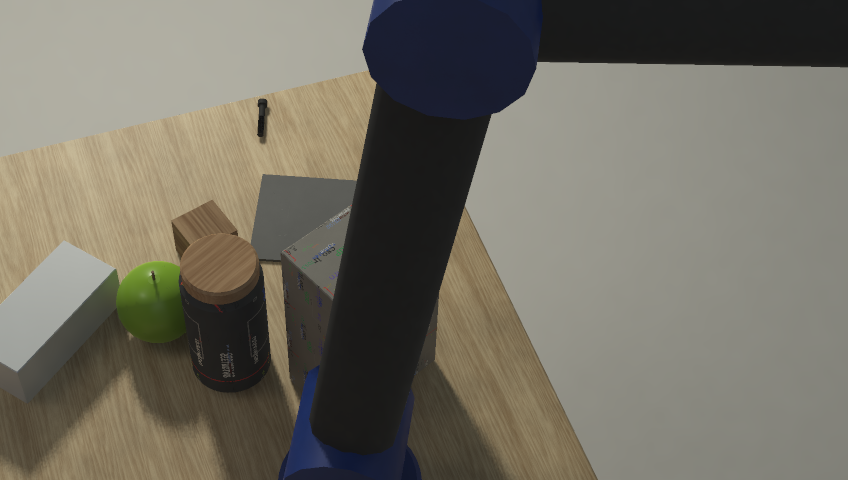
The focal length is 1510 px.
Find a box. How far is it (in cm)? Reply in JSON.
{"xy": [52, 317], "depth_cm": 124.1}
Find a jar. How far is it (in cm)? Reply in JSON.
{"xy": [225, 312], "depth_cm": 116.1}
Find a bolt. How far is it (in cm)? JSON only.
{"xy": [261, 117], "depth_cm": 144.0}
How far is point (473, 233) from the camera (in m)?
1.37
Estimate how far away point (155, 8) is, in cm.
241.0
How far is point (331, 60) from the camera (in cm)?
235.0
